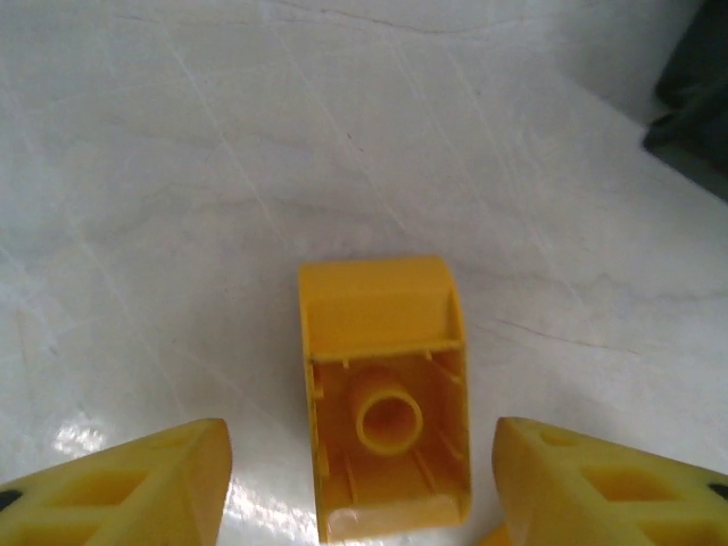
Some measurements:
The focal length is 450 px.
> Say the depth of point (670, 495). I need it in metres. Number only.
0.062
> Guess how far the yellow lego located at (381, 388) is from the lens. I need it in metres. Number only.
0.088
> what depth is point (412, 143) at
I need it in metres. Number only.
0.105
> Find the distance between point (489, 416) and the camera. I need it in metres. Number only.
0.114
